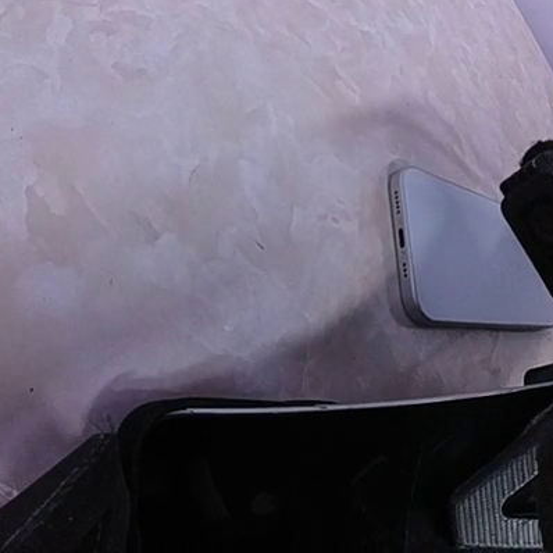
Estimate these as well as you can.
Pointing the fingers straight at the phone @ [336, 484] calls for a shift of 0.00 m to the right and 0.02 m down.
